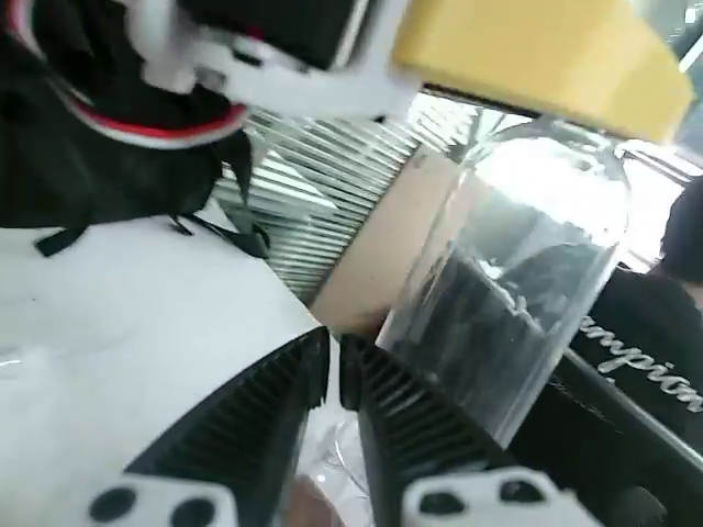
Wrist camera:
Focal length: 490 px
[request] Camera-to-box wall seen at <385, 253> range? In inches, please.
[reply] 52.6 inches
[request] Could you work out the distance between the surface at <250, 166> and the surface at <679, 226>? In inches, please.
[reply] 26.6 inches
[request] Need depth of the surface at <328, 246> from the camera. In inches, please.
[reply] 47.6 inches
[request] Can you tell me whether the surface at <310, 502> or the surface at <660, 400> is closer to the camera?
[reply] the surface at <310, 502>
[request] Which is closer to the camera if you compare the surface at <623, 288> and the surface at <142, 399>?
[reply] the surface at <142, 399>
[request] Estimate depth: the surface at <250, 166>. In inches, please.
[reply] 28.3 inches
